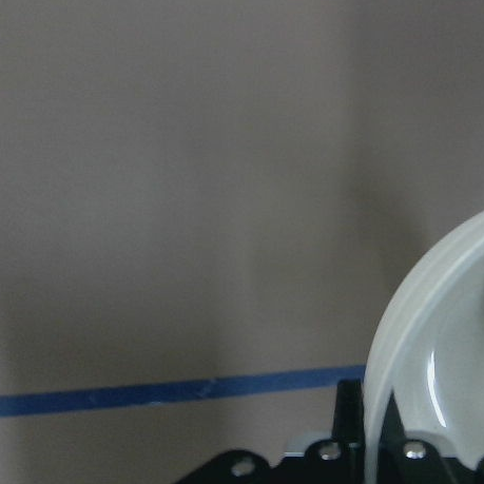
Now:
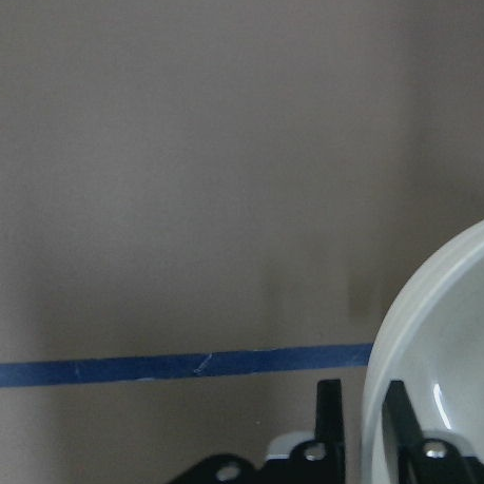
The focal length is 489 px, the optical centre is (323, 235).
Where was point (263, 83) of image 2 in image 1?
[267, 148]
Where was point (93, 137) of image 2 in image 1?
[117, 191]
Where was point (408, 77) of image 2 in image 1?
[389, 146]
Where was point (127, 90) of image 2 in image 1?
[149, 151]
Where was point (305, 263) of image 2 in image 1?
[298, 300]
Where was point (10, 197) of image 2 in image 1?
[38, 243]
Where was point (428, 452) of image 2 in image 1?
on the gripper
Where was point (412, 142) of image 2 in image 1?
[391, 199]
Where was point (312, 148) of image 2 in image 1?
[308, 203]
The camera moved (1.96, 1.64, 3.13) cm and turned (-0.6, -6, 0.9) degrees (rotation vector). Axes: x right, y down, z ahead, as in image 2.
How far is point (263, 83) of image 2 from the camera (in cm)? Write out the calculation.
Match in image 1: (267, 148)
Lens distortion: small
Corrected for the turn = (267, 148) rotated by (0.6, 6, -0.9) degrees = (317, 144)
Shift in y = 144 - 83 = 61 px
Pixels from centre = 144 - 235 = -91 px
Depth = (focal length × move down - pixels from centre × move ahead) / shift = (489 × 1.64 - (-91) × 3.13) / 61 = (801.96 - (-284.83)) / 61 = 1086.79 / 61 = 17.8 cm
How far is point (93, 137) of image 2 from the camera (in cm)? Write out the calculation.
Match in image 1: (117, 191)
Lens distortion: small
Corrected for the turn = (117, 191) rotated by (0.6, 6, -0.9) degrees = (174, 190)
Shift in x = 174 - 93 = 81 px
Pixels from centre = 174 - 323 = -149 px
Depth = (focal length × move right - pixels from centre × move ahead) / shift = (489 × 1.96 - (-149) × 3.13) / 81 = (958.44 - (-466.37)) / 81 = 1424.81 / 81 = 17.6 cm
